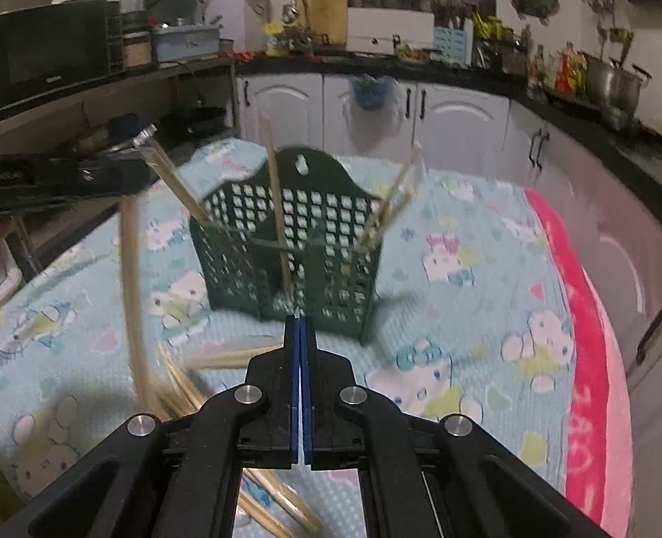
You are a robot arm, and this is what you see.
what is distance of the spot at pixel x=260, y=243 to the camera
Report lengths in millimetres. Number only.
288
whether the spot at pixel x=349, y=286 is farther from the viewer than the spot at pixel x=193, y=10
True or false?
False
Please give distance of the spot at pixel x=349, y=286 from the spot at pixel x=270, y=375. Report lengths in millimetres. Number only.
205
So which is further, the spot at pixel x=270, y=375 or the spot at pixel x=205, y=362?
spot at pixel x=205, y=362
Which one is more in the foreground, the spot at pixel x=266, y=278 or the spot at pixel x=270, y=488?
spot at pixel x=270, y=488
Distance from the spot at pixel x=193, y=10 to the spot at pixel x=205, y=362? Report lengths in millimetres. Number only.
1627
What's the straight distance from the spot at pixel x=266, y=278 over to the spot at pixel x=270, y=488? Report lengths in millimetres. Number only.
188
